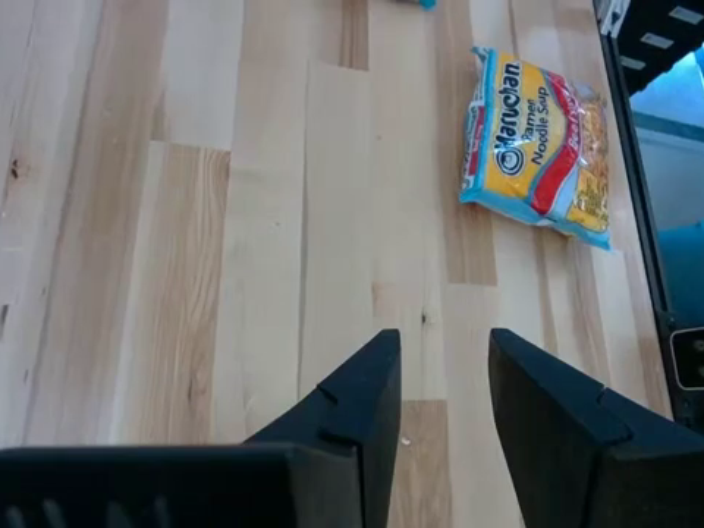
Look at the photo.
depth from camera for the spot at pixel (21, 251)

24.7 centimeters.

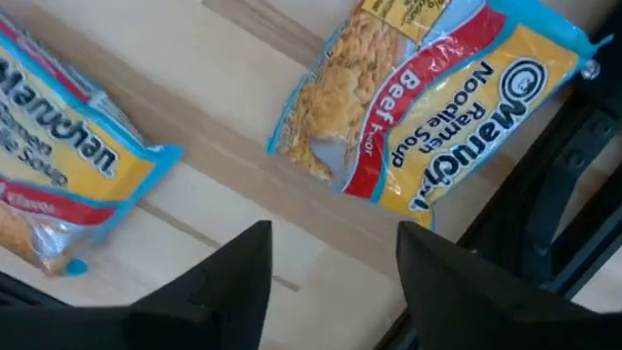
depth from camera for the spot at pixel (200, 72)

22.0 centimeters.

